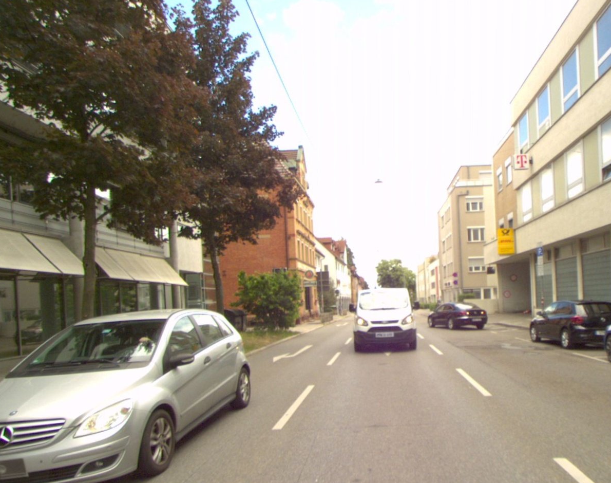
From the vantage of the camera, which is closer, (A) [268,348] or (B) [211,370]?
(B) [211,370]

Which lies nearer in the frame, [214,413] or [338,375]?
[214,413]

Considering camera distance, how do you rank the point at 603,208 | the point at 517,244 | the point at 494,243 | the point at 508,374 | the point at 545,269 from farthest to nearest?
the point at 494,243 → the point at 517,244 → the point at 545,269 → the point at 603,208 → the point at 508,374

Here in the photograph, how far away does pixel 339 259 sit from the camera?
7825cm

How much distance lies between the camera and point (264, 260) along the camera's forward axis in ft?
124

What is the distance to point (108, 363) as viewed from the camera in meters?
6.46

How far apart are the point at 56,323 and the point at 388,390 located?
1311cm

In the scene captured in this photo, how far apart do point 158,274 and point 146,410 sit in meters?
18.4

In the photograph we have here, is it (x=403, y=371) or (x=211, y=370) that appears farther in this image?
(x=403, y=371)

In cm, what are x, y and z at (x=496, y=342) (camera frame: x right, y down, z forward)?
(707, 366, 1595)

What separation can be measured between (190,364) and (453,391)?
4581 mm

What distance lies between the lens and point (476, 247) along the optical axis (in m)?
40.9

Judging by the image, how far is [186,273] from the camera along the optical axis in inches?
1148

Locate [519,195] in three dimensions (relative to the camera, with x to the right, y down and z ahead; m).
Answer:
(13.31, -2.89, 27.64)

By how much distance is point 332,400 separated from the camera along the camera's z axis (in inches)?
307

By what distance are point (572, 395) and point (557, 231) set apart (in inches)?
647

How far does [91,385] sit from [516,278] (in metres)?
36.1

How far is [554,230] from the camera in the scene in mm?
21327

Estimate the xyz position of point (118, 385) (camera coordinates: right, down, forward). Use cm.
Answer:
(-174, 140, 472)

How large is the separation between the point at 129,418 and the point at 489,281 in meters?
40.5

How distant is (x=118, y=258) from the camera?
20.1 metres

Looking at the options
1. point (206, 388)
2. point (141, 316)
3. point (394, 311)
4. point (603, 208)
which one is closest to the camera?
point (206, 388)

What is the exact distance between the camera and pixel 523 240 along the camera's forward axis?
26258 millimetres
